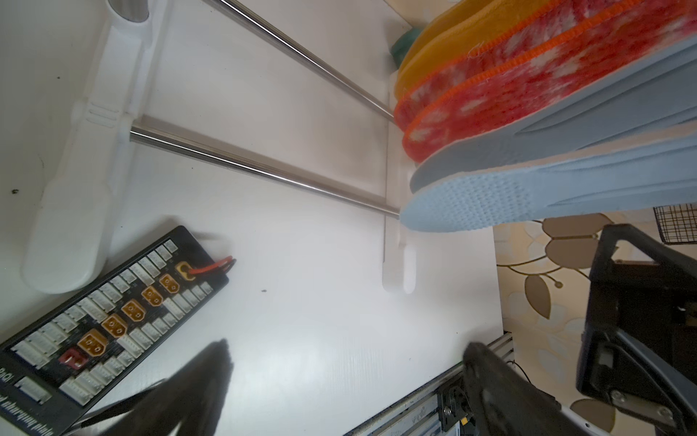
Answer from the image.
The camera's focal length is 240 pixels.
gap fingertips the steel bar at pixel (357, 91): 40.4 cm.
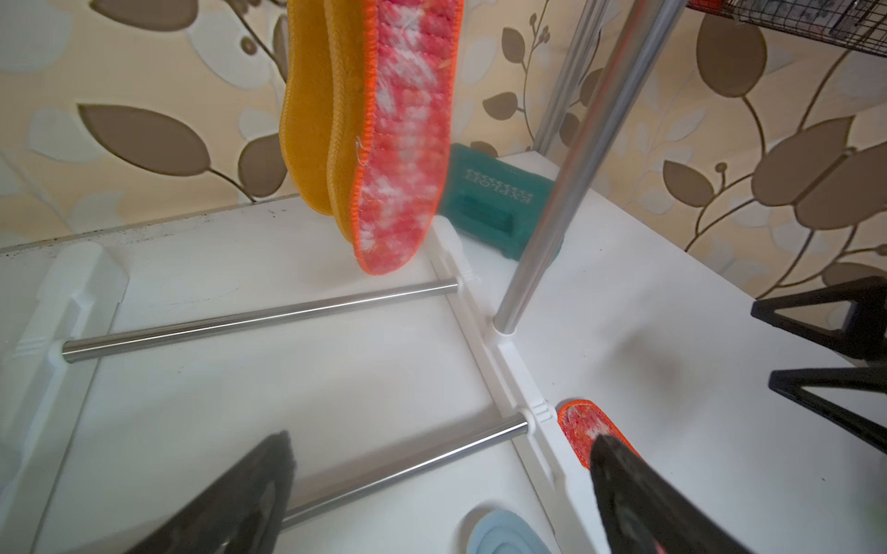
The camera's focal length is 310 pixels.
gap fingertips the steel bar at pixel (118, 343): 32.8 cm.
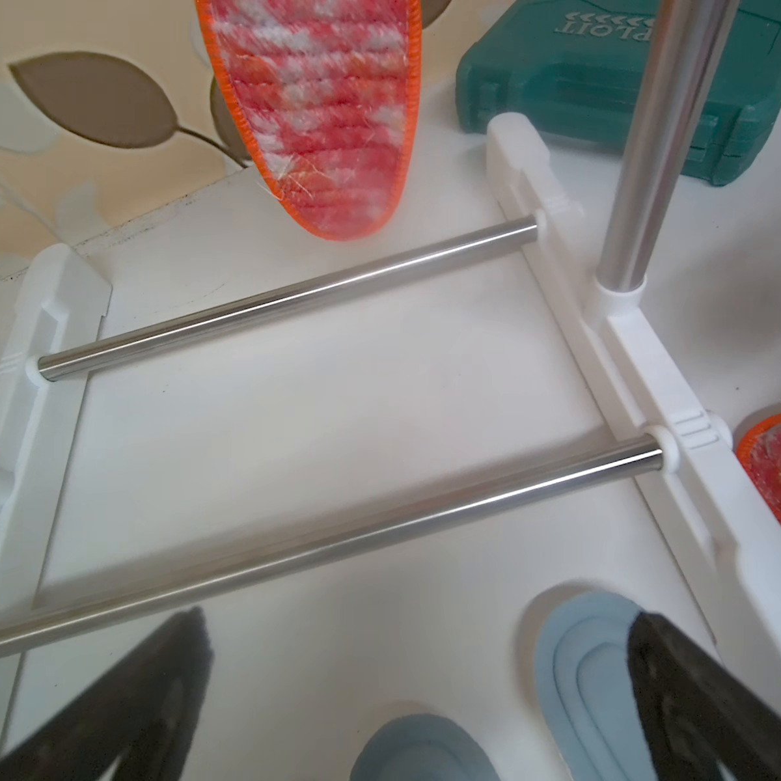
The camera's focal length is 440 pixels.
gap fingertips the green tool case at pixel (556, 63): 40.6 cm.
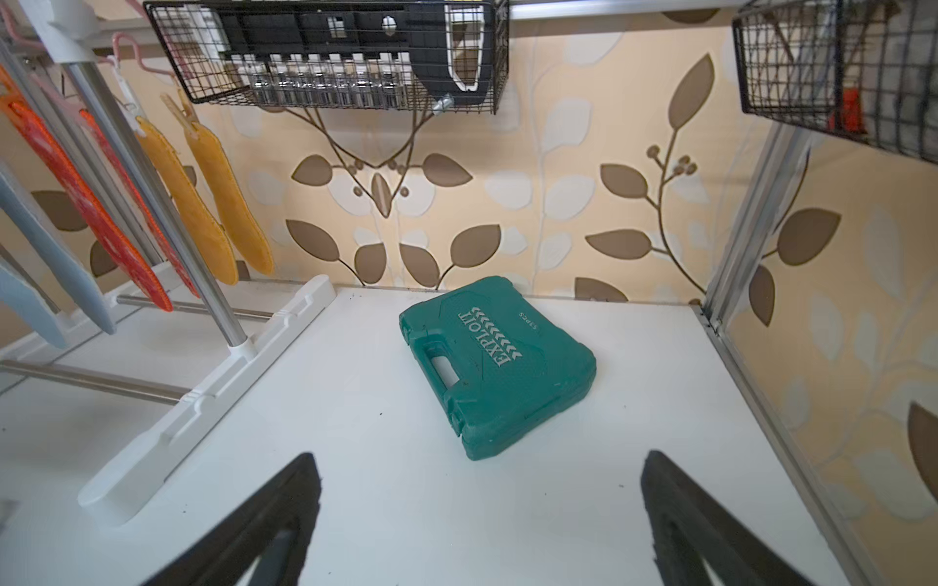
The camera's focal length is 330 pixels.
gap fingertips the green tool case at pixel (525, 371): 31.4 cm.
